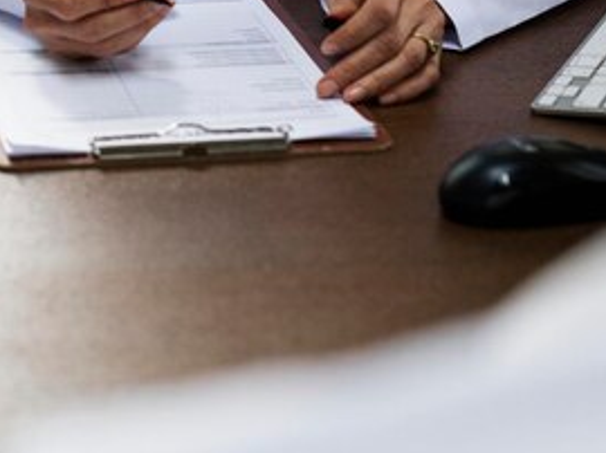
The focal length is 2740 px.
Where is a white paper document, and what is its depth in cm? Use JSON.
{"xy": [151, 79], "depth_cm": 159.4}
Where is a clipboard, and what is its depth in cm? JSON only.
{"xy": [155, 144], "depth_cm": 149.1}
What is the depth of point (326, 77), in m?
1.593
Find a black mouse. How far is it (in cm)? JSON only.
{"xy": [537, 185], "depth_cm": 142.9}
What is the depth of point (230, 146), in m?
1.502
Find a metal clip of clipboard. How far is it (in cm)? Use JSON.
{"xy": [189, 144], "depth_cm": 149.4}
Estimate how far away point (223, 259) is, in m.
1.388
